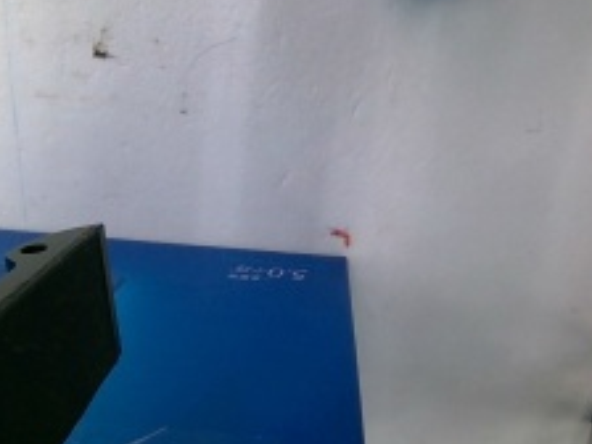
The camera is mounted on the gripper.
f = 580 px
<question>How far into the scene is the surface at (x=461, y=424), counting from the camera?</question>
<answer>30.4 cm</answer>
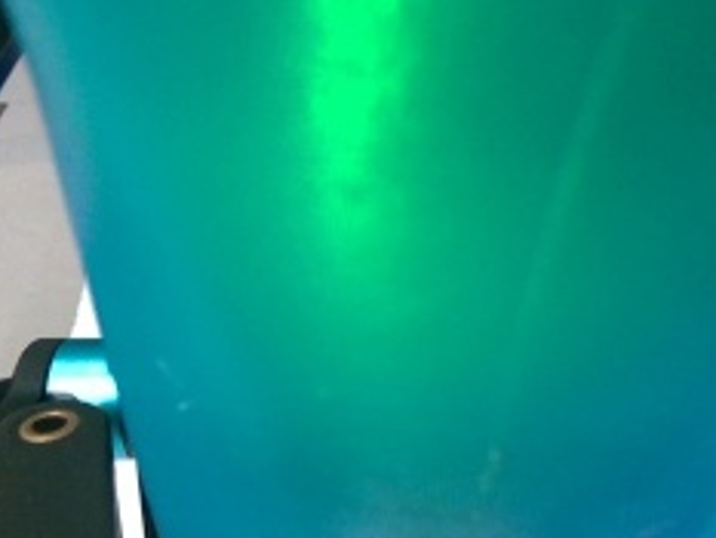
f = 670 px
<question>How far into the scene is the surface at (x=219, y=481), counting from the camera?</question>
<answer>6.3 cm</answer>
